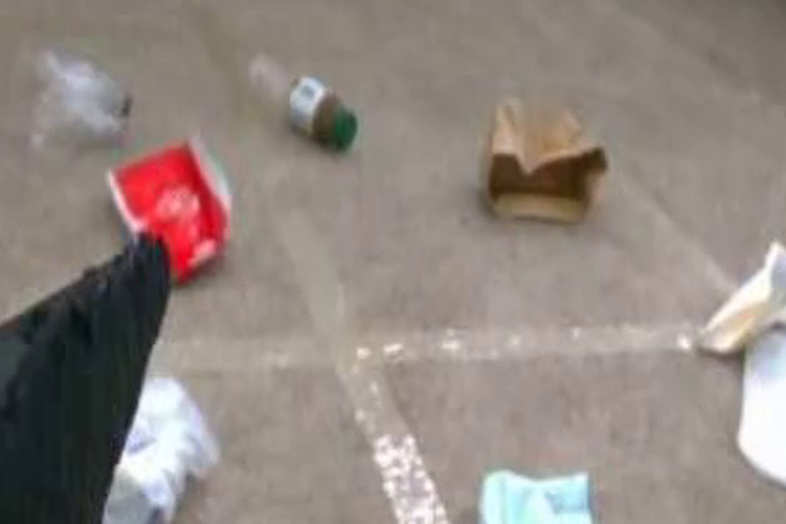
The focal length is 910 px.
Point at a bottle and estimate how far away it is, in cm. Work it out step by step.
Pixel: (317, 113)
Edge pixels: (256, 60), (351, 142)
Span in pixels = √((351 - 256)² + (142 - 60)²) = 125 px
True span ≈ 17.9 cm
Distance from the camera = focal length × true span / span in pixels = 910 × 17.9 / 125 = 130.3 cm
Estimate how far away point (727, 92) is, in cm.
188.9
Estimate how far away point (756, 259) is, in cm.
128.8
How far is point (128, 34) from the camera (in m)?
1.341
